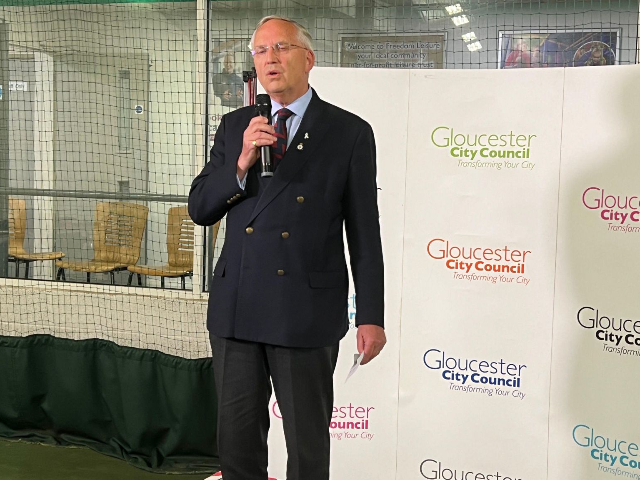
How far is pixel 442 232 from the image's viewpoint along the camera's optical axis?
323cm

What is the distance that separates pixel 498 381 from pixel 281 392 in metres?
1.32

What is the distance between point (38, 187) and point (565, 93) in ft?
12.5

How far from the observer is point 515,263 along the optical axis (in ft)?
10.3

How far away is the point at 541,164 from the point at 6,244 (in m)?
3.76

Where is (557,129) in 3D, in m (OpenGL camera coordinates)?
(0.91, 0.42, -3.06)

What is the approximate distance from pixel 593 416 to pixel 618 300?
458mm

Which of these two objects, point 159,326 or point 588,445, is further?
point 159,326

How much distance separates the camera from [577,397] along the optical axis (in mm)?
3070

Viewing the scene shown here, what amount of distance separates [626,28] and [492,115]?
1.74 m

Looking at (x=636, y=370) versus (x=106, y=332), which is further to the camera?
(x=106, y=332)

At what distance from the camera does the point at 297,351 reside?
7.02 feet

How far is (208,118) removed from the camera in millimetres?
4676

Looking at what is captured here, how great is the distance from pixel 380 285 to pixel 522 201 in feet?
3.56

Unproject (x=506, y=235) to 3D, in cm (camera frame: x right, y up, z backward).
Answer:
(73, 2, -315)

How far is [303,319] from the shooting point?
6.95 ft

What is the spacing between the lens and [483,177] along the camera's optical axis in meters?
3.17

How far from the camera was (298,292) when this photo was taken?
214cm

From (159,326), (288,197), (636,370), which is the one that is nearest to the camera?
(288,197)

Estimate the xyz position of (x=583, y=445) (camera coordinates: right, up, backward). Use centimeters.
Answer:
(102, -79, -307)

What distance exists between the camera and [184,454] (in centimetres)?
403

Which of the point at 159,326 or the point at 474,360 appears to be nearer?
the point at 474,360

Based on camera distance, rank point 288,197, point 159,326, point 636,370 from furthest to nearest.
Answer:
point 159,326 → point 636,370 → point 288,197
